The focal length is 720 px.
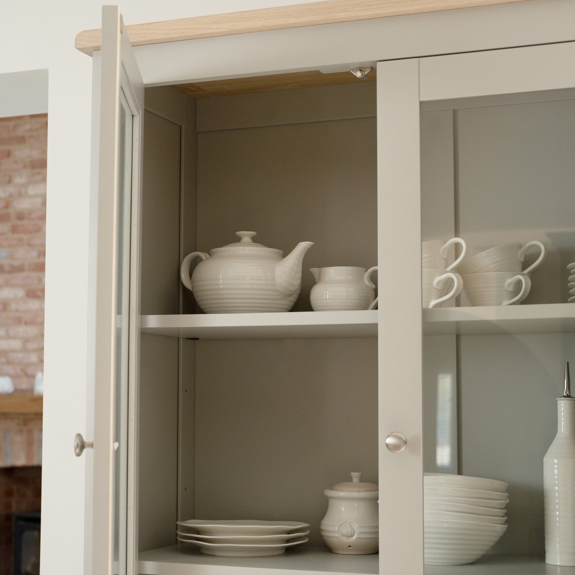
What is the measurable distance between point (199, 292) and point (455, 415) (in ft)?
1.79

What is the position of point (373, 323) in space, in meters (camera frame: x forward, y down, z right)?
(1.18, 0.06, 0.14)

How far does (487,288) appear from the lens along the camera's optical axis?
1110 mm

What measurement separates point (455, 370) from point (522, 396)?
0.11 metres

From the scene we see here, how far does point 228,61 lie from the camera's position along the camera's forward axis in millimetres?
1229

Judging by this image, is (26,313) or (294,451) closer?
(294,451)

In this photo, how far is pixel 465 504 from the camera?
3.60 feet

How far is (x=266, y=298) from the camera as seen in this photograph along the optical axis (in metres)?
1.37

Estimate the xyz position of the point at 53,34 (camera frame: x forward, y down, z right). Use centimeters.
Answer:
(171, -60, -55)

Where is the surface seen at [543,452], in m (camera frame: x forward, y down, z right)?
(1.08, 0.25, 0.38)

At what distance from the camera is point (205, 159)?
1663mm

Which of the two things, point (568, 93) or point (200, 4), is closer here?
point (568, 93)

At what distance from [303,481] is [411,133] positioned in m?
0.78

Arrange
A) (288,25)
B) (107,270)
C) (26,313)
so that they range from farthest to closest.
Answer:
(26,313) → (288,25) → (107,270)

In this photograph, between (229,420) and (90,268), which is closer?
(90,268)

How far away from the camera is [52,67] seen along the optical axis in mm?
1691

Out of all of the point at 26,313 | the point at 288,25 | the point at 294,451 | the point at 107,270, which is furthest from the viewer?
the point at 26,313

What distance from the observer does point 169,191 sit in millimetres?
1474

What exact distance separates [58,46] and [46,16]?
0.09m

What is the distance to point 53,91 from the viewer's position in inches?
66.3

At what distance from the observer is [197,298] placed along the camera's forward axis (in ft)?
4.61

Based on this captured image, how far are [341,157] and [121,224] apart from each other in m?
0.62

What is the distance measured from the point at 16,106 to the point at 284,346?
995 millimetres
